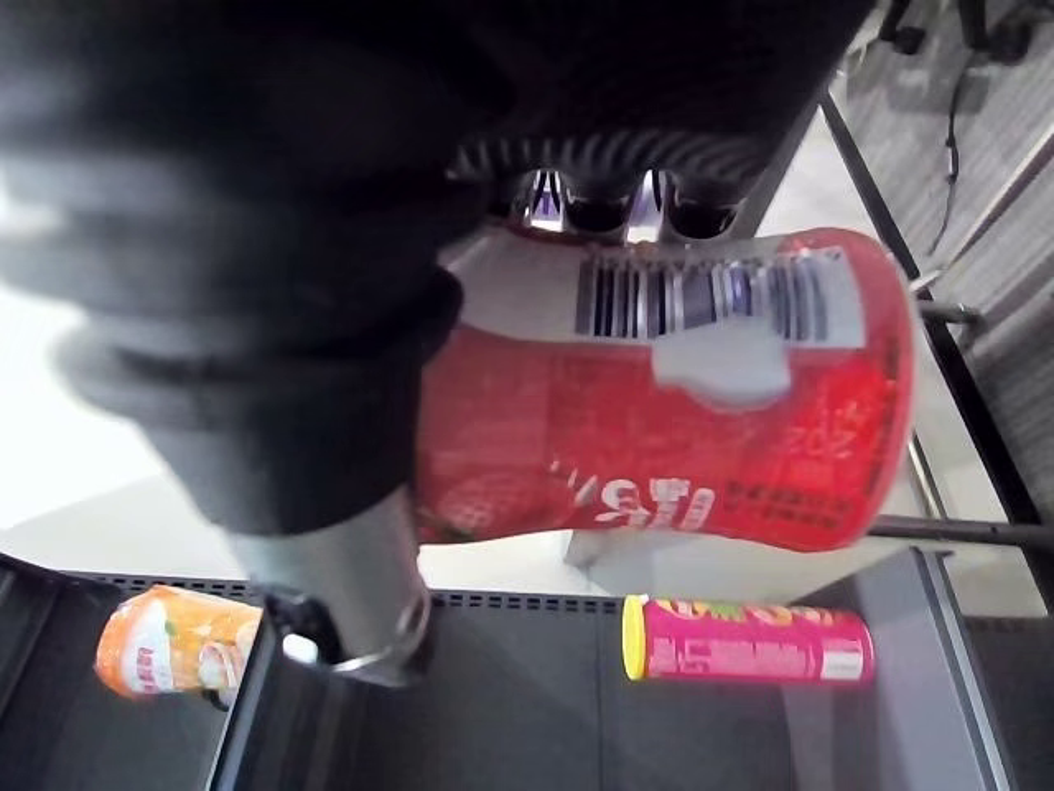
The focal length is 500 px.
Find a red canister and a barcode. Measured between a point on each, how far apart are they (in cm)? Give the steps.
Red canister: at (715, 641), depth: about 46.2 cm
Barcode: at (634, 300), depth: about 8.3 cm
Offset across the image: about 28.3 cm
Depth offset = 46.2 - 8.3 = 37.9 cm
Distance = sqrt(offset across the image^2 + depth offset^2) = sqrt(28.3^2 + 37.9^2) = 47.3 cm
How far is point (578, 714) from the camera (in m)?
0.590
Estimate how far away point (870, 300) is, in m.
0.077
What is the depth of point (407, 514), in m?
0.074
